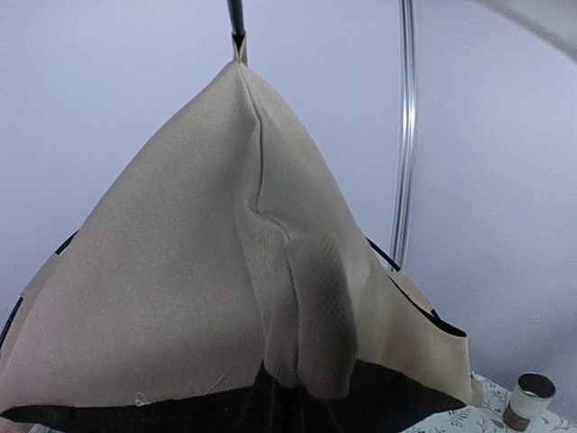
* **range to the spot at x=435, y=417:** 394 millimetres
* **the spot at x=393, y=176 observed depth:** 740 millimetres
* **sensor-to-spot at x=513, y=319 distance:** 479 millimetres
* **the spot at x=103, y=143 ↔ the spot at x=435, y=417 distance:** 713 millimetres
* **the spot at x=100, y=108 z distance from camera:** 420 millimetres
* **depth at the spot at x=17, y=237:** 375 millimetres
